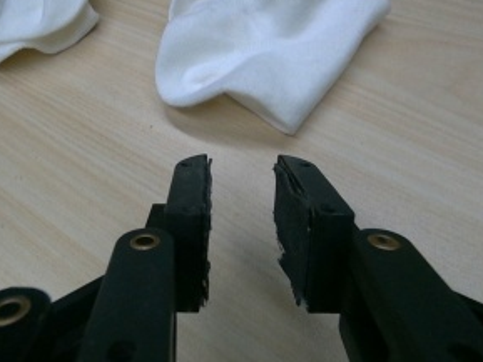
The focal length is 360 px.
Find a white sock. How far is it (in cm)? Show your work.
Position in the image: (268, 27)
Edge pixels: (168, 15), (349, 57)
Size in pixels = sqrt((349 - 168)^2 + (57 - 15)^2) = 186 px
Physical size ≈ 8.5 cm
Distance from the camera = focal length * physical size / size in pixels = 360 * 8.5 / 186 = 16.5 cm
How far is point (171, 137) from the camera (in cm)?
15.4
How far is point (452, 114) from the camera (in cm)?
14.5
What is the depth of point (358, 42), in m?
0.154
